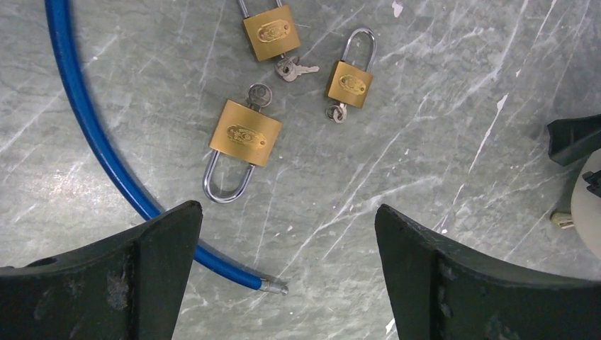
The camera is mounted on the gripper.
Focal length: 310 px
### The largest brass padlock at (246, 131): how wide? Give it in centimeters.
About 4.7 cm.

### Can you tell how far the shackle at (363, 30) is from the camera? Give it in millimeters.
About 261 mm.

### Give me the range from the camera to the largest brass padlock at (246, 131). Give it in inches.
About 9.3 in.

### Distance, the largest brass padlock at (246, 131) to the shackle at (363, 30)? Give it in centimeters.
About 13.4 cm.

